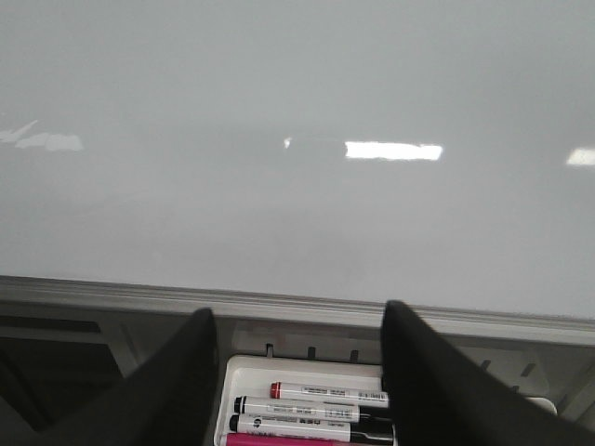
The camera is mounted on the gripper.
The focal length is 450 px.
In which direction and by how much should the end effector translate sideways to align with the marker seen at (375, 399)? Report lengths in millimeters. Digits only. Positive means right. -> +70
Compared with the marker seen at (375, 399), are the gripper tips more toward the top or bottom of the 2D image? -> top
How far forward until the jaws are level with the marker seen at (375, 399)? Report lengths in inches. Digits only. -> 9.1
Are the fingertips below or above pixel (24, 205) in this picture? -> below
